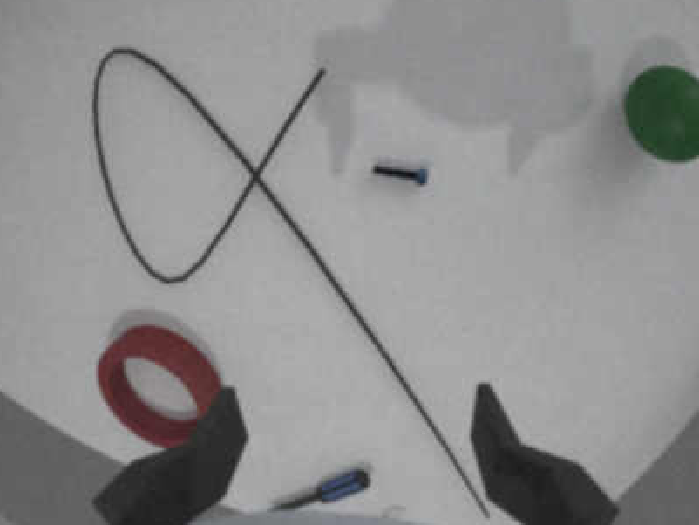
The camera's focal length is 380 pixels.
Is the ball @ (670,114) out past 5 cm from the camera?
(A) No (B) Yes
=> (B) Yes
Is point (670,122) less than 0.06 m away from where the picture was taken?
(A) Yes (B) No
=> (B) No
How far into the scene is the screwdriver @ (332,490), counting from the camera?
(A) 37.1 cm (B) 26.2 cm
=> (B) 26.2 cm
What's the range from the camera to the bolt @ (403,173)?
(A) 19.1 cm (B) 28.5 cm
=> (A) 19.1 cm
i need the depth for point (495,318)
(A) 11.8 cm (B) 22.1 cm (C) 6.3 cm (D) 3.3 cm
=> (B) 22.1 cm
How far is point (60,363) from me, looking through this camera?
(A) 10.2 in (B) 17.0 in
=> (A) 10.2 in
